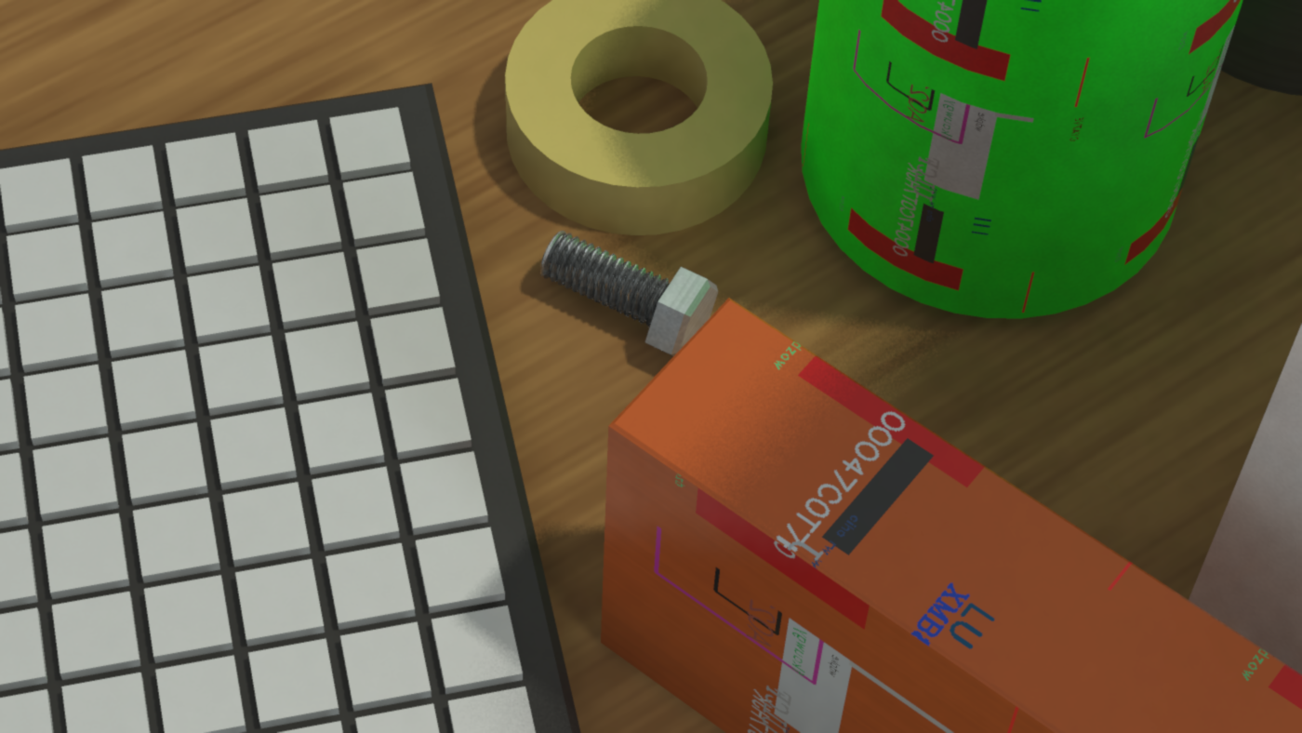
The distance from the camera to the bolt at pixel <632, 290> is 0.632 m.
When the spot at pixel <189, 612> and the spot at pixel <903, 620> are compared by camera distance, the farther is the spot at pixel <189, 612>.
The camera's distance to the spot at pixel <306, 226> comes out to 0.633 m.
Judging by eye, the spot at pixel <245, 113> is 0.654 m from the camera.
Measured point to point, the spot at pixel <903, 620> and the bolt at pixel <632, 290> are 0.152 m apart.
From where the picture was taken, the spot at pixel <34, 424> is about 0.603 m away.
